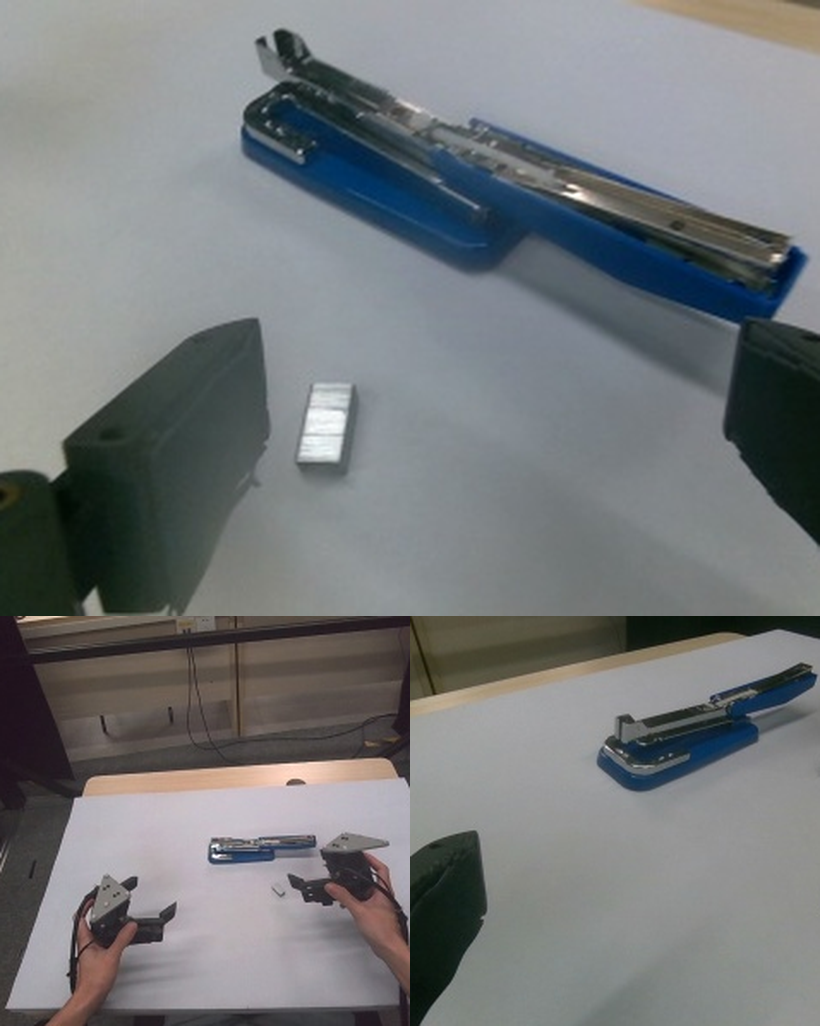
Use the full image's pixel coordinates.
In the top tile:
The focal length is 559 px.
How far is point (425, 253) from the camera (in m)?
0.199
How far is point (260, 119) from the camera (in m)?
0.229
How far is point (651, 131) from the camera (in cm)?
23.7
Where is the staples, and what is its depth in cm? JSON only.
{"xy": [328, 424], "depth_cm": 15.4}
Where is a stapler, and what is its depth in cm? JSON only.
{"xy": [507, 193], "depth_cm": 17.4}
